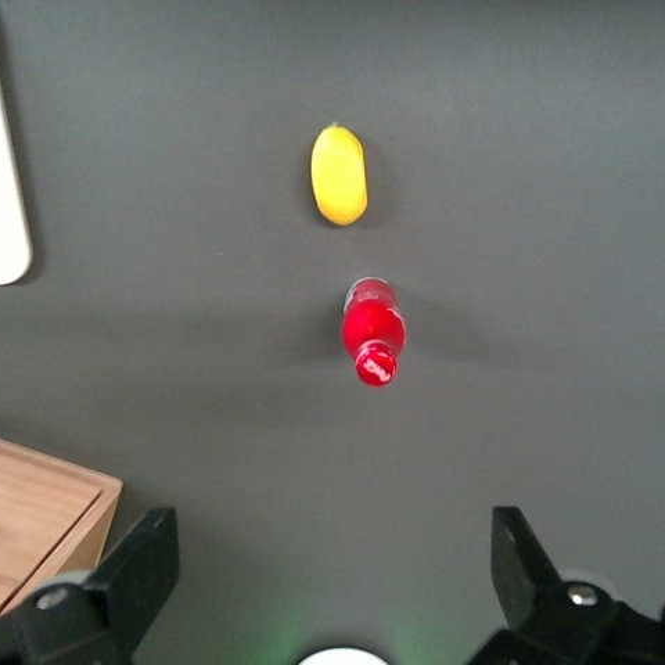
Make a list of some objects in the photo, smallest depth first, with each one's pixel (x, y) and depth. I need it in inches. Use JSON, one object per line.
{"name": "red bottle", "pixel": [373, 326], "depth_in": 15.3}
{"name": "yellow mango", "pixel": [338, 171], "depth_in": 17.6}

